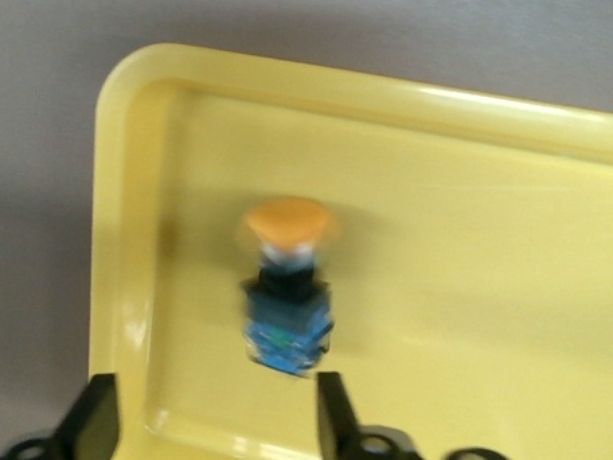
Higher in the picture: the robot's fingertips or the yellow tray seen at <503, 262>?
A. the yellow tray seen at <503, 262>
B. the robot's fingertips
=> A
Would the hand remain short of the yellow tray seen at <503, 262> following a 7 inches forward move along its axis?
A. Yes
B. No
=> B
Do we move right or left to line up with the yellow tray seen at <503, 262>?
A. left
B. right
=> B
